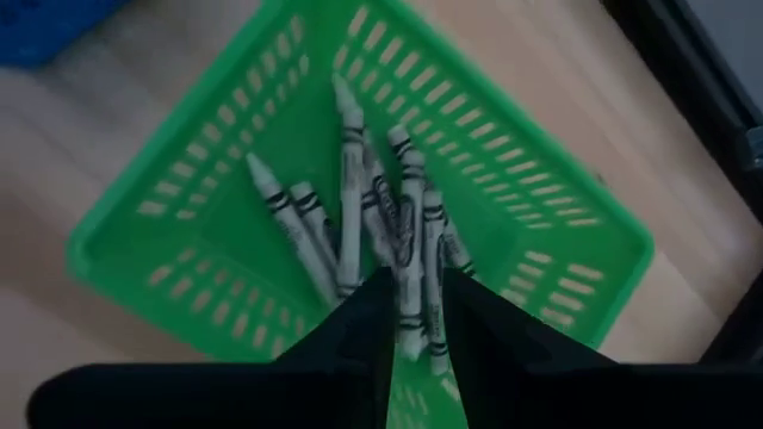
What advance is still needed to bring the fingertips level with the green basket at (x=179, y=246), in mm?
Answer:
29 millimetres.
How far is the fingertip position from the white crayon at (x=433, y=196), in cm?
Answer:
5.9 centimetres.
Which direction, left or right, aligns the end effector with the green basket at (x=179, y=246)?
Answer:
Left.
